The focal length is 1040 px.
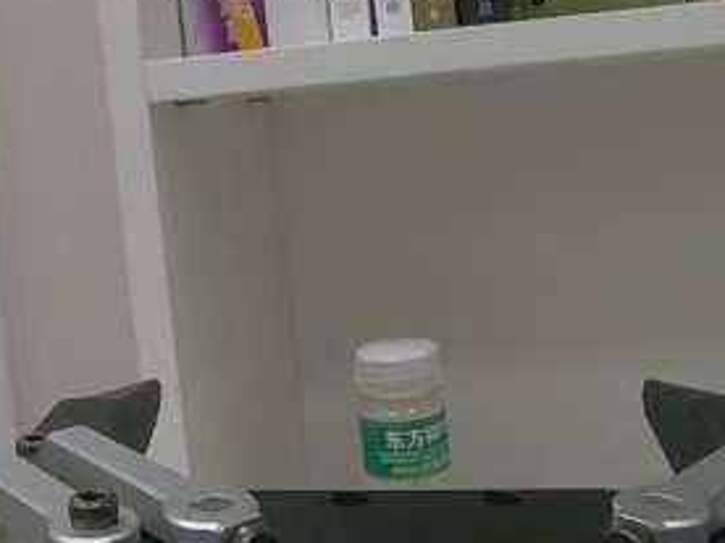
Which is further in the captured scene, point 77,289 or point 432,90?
point 77,289

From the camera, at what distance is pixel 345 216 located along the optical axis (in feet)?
2.258

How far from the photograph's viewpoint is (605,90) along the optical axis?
652mm

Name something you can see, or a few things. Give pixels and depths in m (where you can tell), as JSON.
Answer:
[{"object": "prongs", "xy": [90, 421]}, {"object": "white-capped bottle", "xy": [400, 410], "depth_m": 0.476}]

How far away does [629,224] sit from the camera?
0.665 metres

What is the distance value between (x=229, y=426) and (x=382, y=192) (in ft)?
0.687

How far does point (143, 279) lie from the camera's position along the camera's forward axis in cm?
46.0

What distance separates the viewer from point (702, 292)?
0.667 m

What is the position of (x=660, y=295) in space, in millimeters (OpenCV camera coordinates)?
(191, 14, 670)

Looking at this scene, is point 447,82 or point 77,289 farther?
point 77,289

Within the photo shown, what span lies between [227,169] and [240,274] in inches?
2.33

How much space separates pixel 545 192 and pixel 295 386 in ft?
0.690

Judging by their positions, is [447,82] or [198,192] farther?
[447,82]

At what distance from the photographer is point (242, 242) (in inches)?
23.15

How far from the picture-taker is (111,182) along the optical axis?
71.7 centimetres

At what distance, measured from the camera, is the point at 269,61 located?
43.7 cm

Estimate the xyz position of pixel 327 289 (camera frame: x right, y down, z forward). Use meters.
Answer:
(-0.024, 0.011, 0.698)

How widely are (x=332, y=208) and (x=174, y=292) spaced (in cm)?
23.4
